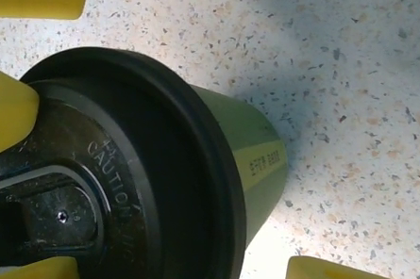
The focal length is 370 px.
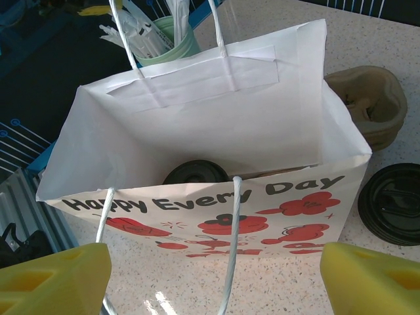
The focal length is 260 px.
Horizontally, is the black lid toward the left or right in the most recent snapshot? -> right
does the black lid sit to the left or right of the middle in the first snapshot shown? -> left
